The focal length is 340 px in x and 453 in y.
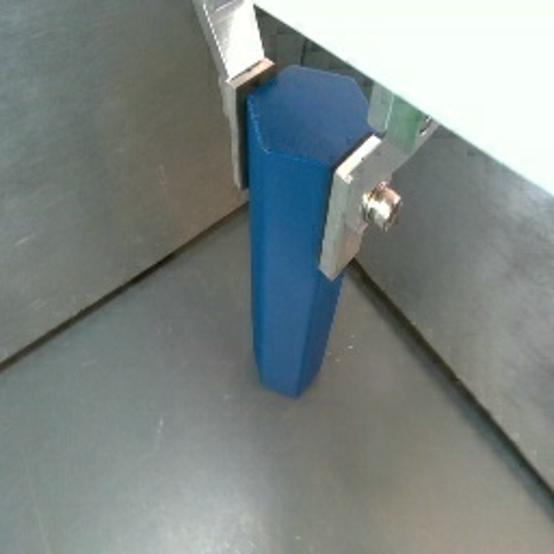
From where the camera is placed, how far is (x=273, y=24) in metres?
0.299

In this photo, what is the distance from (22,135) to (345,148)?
222 millimetres

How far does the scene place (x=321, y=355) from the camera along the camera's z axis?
0.723 feet

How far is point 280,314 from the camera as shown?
0.179 meters

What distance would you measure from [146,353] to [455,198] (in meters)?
0.237

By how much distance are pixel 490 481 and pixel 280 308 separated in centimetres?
16.3

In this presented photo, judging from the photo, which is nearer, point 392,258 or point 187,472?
point 187,472

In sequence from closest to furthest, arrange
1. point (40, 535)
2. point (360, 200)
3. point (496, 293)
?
point (360, 200), point (40, 535), point (496, 293)

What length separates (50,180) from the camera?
0.768 feet

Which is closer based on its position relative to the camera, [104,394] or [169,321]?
[104,394]

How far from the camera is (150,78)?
258 mm

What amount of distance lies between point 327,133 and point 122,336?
196 mm

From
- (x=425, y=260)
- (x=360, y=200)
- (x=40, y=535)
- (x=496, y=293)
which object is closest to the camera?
(x=360, y=200)

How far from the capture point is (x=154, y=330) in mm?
254

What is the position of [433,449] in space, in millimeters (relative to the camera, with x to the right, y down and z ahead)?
(107, 84, 221)

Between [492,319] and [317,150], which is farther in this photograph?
[492,319]

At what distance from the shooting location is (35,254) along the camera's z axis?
0.768ft

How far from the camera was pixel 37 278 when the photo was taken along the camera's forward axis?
23.6 cm

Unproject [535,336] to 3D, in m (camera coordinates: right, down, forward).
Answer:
(0.165, 0.027, 0.209)

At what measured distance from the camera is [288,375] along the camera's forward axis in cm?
21.6

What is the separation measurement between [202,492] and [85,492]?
0.071m

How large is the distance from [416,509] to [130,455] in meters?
0.179

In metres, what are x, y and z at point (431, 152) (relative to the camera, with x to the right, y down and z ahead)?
(0.119, -0.070, 0.248)
